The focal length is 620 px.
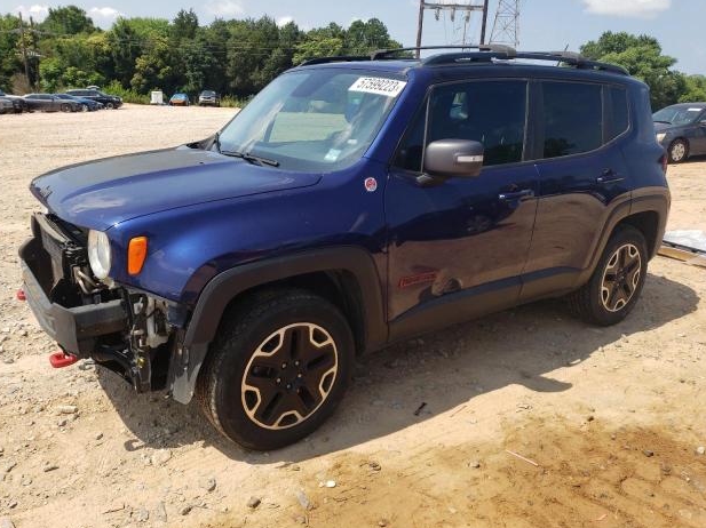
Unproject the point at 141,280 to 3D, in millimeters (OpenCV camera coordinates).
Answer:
(-915, 72, 2685)

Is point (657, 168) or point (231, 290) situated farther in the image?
point (657, 168)

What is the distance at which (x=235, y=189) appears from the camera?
9.80ft

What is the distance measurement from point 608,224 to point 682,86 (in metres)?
74.1

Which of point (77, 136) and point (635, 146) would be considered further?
point (77, 136)

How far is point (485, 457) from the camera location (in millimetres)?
3264

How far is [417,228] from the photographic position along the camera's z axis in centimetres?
336

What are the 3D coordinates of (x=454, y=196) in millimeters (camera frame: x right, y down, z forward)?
(578, -386, 3529)

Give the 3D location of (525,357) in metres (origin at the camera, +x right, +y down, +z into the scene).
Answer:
(1.24, 0.67, 4.46)

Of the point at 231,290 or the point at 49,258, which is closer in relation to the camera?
the point at 231,290

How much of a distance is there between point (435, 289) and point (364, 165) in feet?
2.81

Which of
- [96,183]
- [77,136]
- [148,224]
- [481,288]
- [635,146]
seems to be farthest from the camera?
[77,136]

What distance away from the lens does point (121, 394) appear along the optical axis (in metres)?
3.70

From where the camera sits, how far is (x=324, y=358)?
127 inches

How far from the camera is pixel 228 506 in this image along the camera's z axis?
112 inches

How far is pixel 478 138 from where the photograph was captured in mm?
3733

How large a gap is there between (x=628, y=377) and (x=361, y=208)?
2377 millimetres

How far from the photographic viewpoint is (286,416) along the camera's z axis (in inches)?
126

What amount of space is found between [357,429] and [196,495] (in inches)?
37.6

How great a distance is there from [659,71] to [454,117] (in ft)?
240

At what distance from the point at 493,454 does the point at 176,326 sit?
179 centimetres

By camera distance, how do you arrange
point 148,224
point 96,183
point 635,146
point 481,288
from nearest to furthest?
point 148,224 < point 96,183 < point 481,288 < point 635,146

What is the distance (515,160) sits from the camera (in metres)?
3.91
